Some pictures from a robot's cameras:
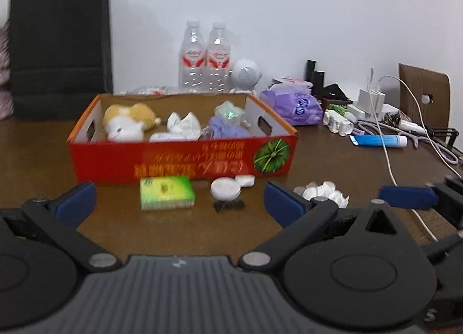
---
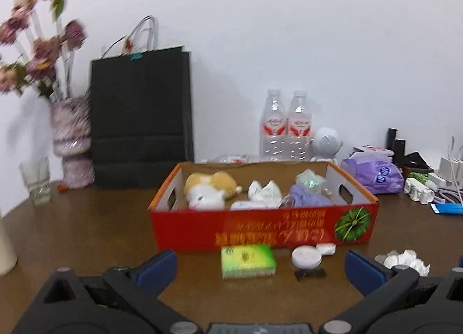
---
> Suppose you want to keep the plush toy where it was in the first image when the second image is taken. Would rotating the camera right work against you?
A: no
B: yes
A
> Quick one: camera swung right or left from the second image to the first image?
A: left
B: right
B
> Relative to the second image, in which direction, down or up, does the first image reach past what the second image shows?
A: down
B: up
A
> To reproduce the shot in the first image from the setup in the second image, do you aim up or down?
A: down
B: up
A
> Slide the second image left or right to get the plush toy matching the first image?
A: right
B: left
B
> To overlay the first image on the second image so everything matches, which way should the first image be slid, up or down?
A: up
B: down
B
